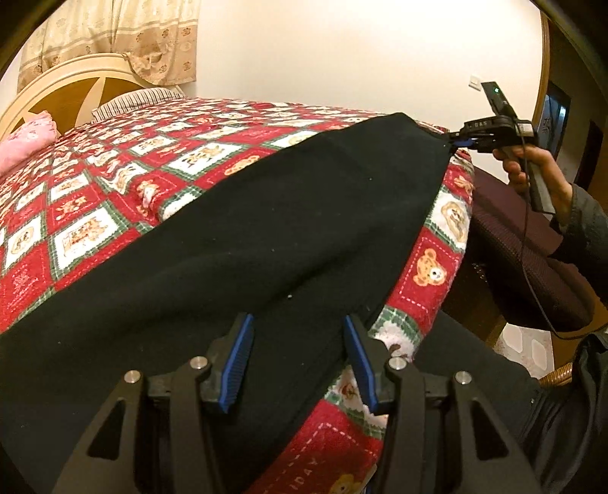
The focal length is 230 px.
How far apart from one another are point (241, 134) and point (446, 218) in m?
0.298

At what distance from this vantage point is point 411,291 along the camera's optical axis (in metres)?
0.144

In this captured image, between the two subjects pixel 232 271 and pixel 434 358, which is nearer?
pixel 232 271

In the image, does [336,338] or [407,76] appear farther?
[407,76]

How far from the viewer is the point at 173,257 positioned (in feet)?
0.430

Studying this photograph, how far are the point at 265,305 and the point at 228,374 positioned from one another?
49 mm

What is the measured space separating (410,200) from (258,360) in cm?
17.8

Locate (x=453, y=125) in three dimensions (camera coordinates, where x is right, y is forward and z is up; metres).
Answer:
(0.916, 0.960, 0.786)

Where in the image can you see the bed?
[94, 198]

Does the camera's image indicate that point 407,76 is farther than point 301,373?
Yes

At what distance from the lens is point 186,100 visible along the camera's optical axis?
3.212ft

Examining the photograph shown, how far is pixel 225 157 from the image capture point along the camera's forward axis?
0.775 ft

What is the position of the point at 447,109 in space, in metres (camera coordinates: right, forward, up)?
(0.880, 0.940, 0.881)

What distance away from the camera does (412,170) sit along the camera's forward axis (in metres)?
0.216

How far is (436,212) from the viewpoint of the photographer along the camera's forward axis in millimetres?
197

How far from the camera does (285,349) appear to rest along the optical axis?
105mm

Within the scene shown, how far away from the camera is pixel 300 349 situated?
0.106m

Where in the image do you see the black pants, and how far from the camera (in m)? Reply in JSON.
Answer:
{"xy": [266, 227], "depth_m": 0.150}

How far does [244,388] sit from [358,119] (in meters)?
0.451
